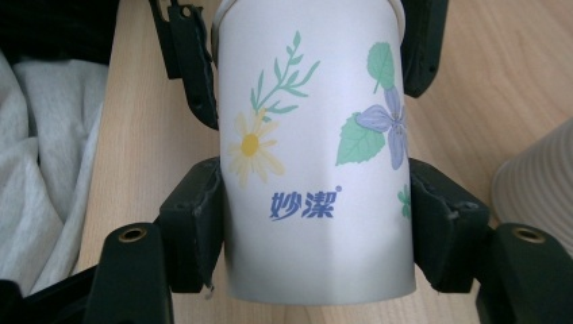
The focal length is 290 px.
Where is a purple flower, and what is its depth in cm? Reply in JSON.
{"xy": [375, 119], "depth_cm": 7.2}
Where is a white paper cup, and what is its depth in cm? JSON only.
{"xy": [312, 126], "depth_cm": 7.0}
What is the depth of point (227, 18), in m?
0.085
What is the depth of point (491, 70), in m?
0.234
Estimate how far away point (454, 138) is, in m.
0.207
